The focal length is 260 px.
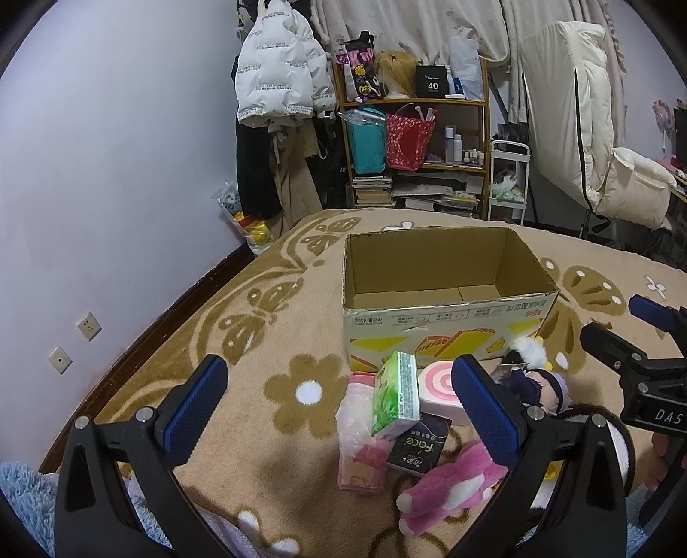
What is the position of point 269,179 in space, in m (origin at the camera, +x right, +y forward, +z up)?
(-0.329, 1.149, 0.472)

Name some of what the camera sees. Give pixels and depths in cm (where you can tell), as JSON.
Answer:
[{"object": "green tissue pack", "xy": [397, 392], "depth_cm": 21.4}, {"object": "pink swirl roll cushion", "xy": [438, 388], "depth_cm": 22.5}, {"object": "shelf", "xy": [451, 167], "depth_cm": 107.8}, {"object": "wall", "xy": [107, 193]}, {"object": "pink wrapped pack", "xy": [358, 442], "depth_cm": 21.6}, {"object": "pink plush", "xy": [446, 485], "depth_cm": 13.7}]

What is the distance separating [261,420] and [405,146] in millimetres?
1126

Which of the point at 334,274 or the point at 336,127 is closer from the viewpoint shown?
the point at 334,274

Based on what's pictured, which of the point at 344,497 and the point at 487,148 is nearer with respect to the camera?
the point at 344,497

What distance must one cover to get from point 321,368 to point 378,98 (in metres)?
1.201

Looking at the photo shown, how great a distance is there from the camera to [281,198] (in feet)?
4.069

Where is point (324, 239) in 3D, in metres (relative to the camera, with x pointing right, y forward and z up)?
(-0.035, 0.609, 0.093)

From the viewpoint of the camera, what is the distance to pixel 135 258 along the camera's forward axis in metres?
0.861

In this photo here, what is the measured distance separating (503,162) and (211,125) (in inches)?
58.39

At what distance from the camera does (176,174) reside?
37.74 inches

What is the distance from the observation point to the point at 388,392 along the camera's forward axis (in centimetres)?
22.1

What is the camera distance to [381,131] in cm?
103.3

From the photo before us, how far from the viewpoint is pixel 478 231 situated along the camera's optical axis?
1.085 ft

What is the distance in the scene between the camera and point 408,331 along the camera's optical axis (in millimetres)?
252

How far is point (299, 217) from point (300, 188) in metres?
0.162

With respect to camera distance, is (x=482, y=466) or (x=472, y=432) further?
(x=472, y=432)

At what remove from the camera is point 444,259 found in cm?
36.4
